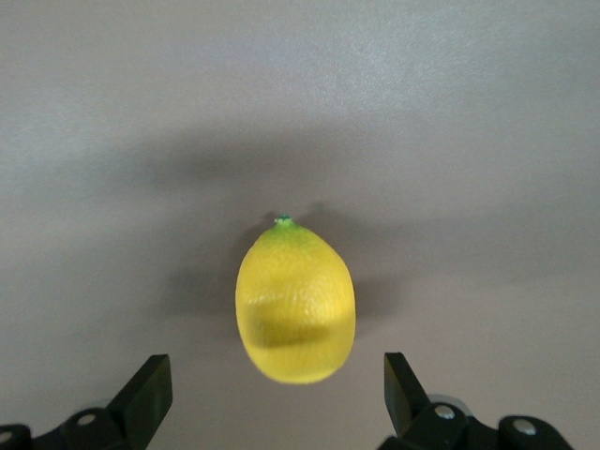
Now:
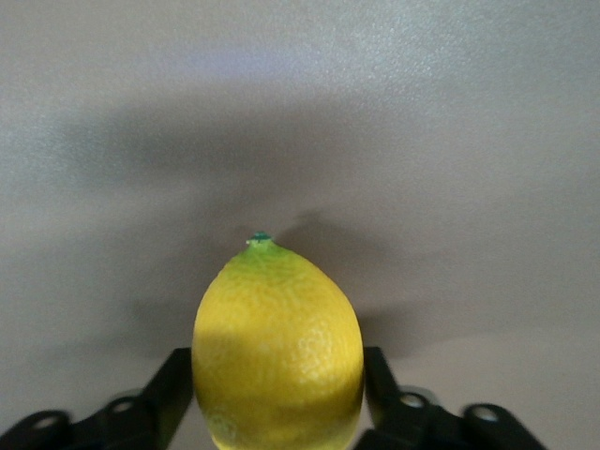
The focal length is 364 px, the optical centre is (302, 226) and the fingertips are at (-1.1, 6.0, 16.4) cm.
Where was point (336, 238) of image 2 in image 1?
[336, 222]
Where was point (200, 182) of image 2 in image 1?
[238, 182]
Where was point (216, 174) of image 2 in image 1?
[250, 176]
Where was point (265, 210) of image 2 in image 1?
[285, 201]
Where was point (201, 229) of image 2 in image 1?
[238, 215]
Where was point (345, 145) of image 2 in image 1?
[343, 156]
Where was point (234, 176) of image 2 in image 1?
[264, 177]
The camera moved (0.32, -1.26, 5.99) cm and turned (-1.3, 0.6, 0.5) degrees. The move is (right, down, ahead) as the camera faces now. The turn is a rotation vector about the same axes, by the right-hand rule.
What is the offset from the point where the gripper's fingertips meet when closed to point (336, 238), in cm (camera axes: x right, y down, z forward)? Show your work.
In image 1: (336, 222)
Lens distortion: small
Corrected for the turn = (336, 222) rotated by (1.3, -0.6, -0.5) degrees = (332, 213)
Shift in y = 213 − 238 = -25 px
Pixels from centre = 213 − 226 = -13 px
Depth = (focal length × move down − pixels from centre × move ahead) ÷ shift = (364 × (-1.26) − (-13) × 5.99) ÷ (-25) = (-458.64 − (-77.87)) ÷ (-25) = -380.77 ÷ (-25) = 15.2 cm
Right of the camera = (x − centre x) × depth ÷ focal length = (336 − 302) × 15.2 ÷ 364 = 1.4 cm
Down from the camera = (y − centre y) × depth ÷ focal length = (238 − 226) × 15.2 ÷ 364 = 0.5 cm
From the fingertips = (right, down, depth) − fingertips = (1.4, 0.5, 15.2) − (-1.1, 6.0, 16.4) = (2.5, -5.5, -1.2) cm
Between the fingers? no
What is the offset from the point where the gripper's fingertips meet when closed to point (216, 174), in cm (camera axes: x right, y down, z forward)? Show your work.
In image 1: (250, 176)
Lens distortion: small
Corrected for the turn = (250, 176) rotated by (1.3, -0.6, -0.5) degrees = (245, 168)
Shift in x = 245 − 216 = 29 px
Pixels from centre = 245 − 302 = -57 px
Depth = (focal length × move right − pixels from centre × move ahead) ÷ shift = (364 × 0.32 − (-57) × 5.99) ÷ 29 = (116.48 − (-341.43)) ÷ 29 = 457.91 ÷ 29 = 15.8 cm
Right of the camera = (x − centre x) × depth ÷ focal length = (216 − 302) × 15.8 ÷ 364 = -3.7 cm
Down from the camera = (y − centre y) × depth ÷ focal length = (174 − 226) × 15.8 ÷ 364 = -2.3 cm
From the fingertips = (right, down, depth) − fingertips = (-3.7, -2.3, 15.8) − (-1.1, 6.0, 16.4) = (-2.6, -8.3, -0.6) cm
Between the fingers? no
